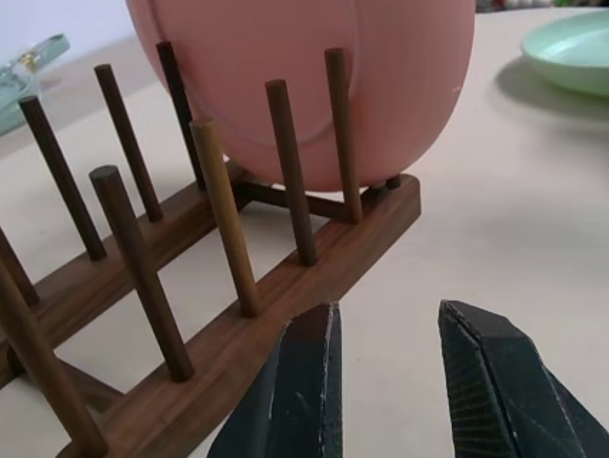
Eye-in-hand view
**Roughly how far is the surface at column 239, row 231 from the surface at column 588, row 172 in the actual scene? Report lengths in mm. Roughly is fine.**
210 mm.

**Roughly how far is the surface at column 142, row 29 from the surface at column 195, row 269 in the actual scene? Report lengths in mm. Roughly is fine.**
126 mm.

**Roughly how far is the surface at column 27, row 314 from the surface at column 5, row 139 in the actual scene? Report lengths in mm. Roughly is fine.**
416 mm.

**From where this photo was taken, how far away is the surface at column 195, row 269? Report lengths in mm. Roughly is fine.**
284 mm.

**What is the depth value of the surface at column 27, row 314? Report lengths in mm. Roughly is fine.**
145 mm.

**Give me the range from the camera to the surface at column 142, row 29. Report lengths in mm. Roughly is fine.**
299 mm.

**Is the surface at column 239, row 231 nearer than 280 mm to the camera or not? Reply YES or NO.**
YES.

